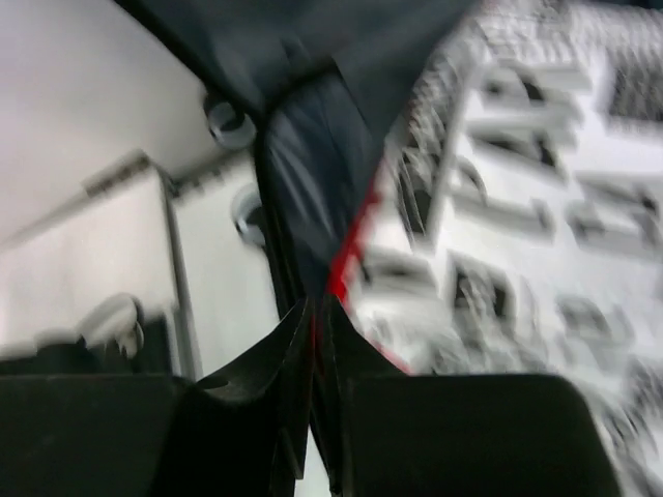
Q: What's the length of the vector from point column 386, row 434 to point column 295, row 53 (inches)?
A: That's roughly 16.3in.
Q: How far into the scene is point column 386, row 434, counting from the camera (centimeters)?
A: It's roughly 3.1cm from the lens.
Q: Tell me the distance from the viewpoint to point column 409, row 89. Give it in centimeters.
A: Roughly 35.8cm.
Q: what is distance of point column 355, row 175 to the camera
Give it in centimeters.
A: 37.3cm.
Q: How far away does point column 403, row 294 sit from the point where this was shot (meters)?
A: That's 0.216m.
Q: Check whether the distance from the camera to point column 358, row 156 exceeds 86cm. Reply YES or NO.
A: NO
